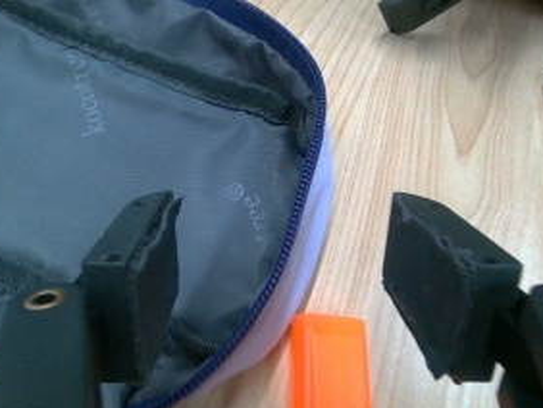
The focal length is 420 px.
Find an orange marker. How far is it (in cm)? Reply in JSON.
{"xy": [330, 385], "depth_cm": 12.2}
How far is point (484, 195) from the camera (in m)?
0.183
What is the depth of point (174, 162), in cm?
15.4
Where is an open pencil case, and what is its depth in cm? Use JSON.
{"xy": [87, 126], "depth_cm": 15.5}
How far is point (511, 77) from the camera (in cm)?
22.5
